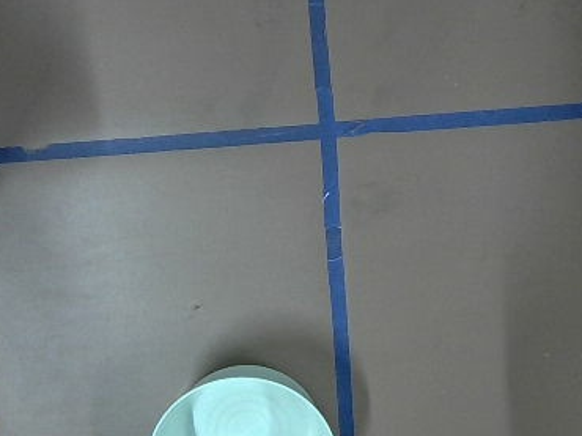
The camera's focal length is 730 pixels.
What's the distance to the spot at [364, 189] from the camera position, in millimeters? Just the number. 460
What's the distance to the spot at [535, 260] from the camera position, in millimeters? Just the number. 469
What's the distance to the spot at [461, 14] from the camera position, in millimeters? Just the number. 436
What's the distance to the spot at [3, 362] from the camera position, in millimeters? Just the number. 487
What's the distance to the spot at [191, 369] from the camera position, in millimeters? Just the number. 488
